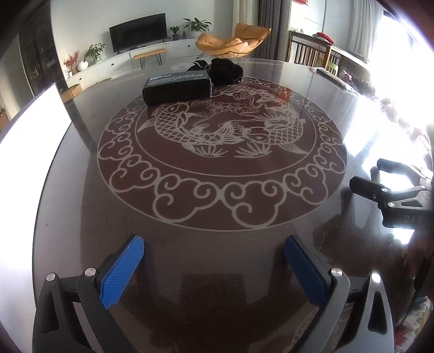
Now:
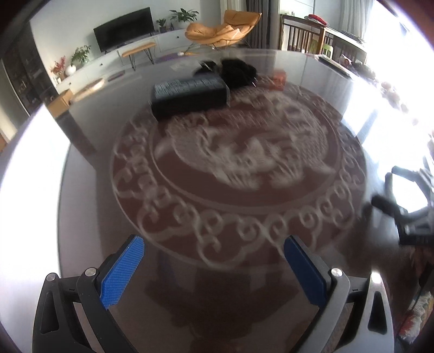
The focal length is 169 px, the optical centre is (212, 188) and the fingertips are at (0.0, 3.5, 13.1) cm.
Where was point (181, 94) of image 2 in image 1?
[168, 82]
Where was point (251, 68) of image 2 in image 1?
[237, 67]
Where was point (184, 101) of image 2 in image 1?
[170, 89]
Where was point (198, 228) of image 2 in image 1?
[158, 186]
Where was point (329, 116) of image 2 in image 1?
[311, 112]
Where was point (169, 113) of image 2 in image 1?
[158, 102]
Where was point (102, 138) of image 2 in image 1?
[98, 119]
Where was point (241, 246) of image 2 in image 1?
[195, 206]
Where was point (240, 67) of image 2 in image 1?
[228, 66]
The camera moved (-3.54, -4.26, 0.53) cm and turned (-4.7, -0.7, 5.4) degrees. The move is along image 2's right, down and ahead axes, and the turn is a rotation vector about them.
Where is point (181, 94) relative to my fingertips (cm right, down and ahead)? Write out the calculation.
Match in image 1: (168, 82)
Lens distortion: too large to triangulate
Depth by eye ≈ 19.0 cm
Right of the camera ≈ -4.1 cm
Down from the camera ≈ -12.1 cm
From the fingertips = (right, down, depth) - fingertips = (-4.1, -12.1, 19.0) - (0.0, 3.5, 13.1) = (-4.1, -15.6, 5.9) cm
Between the fingers? no
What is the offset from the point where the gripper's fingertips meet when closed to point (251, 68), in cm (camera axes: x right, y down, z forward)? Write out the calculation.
Match in image 1: (237, 67)
Lens distortion: too large to triangulate
Depth by eye ≈ 21.1 cm
Right of the camera ≈ 6.0 cm
Down from the camera ≈ -18.9 cm
From the fingertips = (right, down, depth) - fingertips = (6.0, -18.9, 21.1) - (0.0, 3.5, 13.1) = (6.0, -22.4, 8.0) cm
Between the fingers? no
